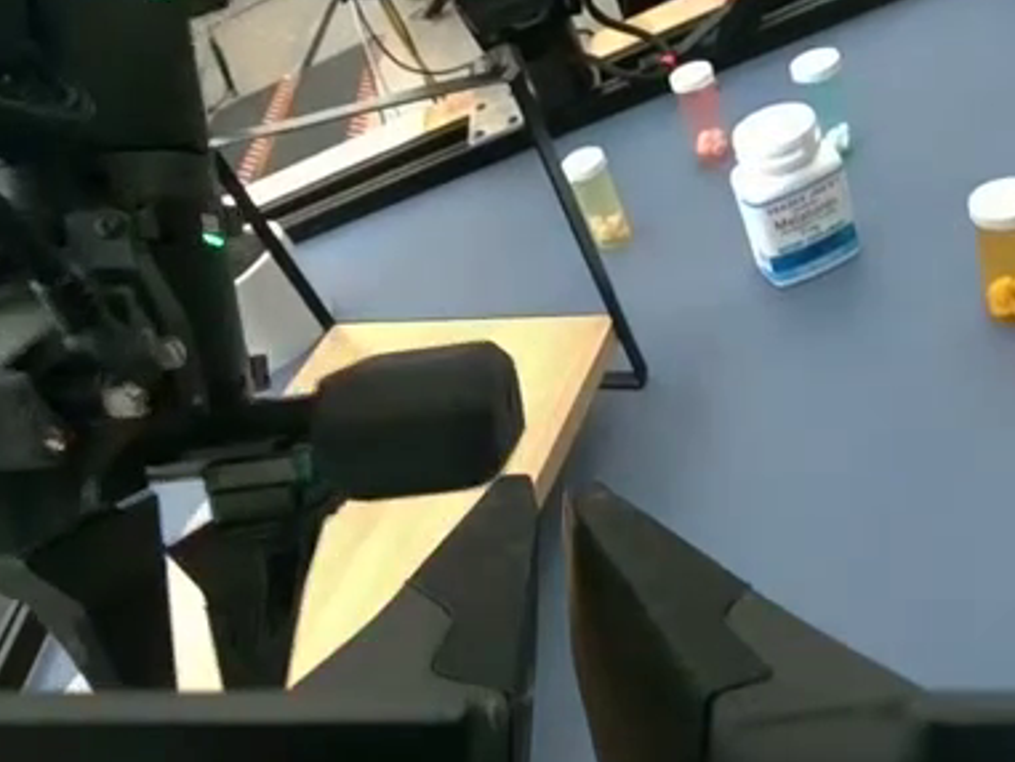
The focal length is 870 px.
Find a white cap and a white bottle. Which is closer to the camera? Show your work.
White cap: at (1005, 203), depth: about 34.2 cm
White bottle: at (787, 179), depth: about 41.7 cm
Depths: 34.2 < 41.7
Closer: white cap
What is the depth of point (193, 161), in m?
0.21
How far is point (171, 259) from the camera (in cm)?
20.3
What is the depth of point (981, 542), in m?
0.31
